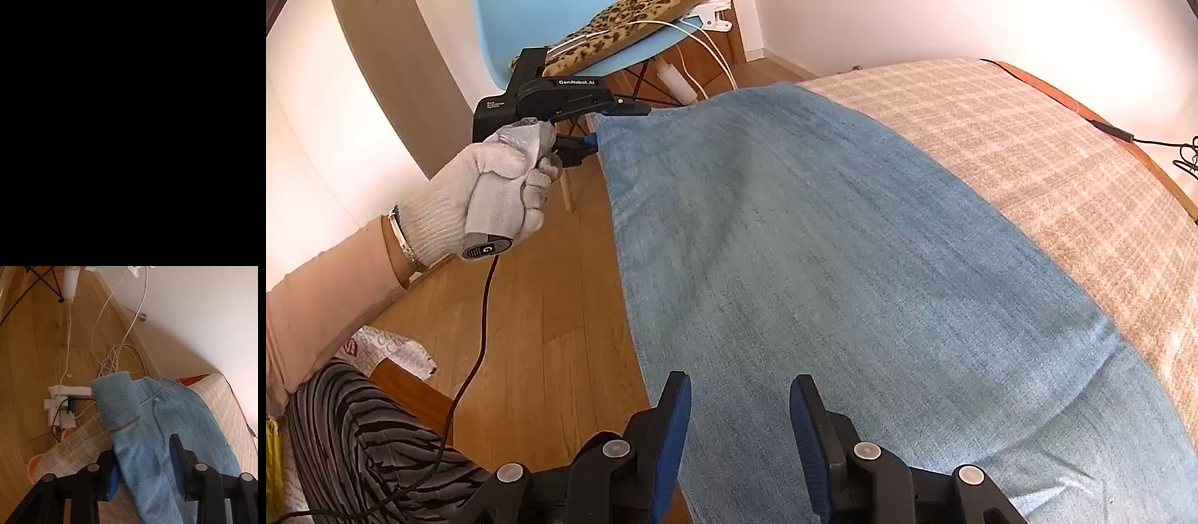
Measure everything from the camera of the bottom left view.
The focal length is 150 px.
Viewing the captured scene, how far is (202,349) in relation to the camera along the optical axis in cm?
62.2

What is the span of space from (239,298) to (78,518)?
0.770 m

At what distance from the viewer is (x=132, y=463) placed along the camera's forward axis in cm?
9.7

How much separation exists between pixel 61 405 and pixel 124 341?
54.9cm

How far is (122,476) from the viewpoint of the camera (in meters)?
0.091

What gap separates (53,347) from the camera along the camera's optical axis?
0.521m

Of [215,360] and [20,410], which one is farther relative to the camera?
[215,360]

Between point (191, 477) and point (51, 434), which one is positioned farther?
point (51, 434)

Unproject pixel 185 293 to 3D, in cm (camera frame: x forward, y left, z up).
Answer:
(59.5, -26.0, 50.5)

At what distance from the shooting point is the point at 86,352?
2.044ft

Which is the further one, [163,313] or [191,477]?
[163,313]

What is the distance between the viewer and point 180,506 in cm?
11.9

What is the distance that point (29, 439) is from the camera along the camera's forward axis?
354 millimetres

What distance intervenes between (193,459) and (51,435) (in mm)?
424

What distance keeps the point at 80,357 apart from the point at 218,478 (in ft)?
2.013

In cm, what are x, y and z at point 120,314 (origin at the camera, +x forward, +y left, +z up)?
(89.7, 6.9, 52.1)

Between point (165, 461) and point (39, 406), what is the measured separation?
1.364 feet

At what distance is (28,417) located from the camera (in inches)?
14.85

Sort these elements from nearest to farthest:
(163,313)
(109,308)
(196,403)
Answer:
(196,403) → (163,313) → (109,308)

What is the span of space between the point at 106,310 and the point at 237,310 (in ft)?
2.390

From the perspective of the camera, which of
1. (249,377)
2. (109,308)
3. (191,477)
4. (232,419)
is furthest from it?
(109,308)

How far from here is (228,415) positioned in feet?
1.103

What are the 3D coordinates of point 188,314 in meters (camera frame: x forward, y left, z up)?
(0.621, -0.271, 0.391)
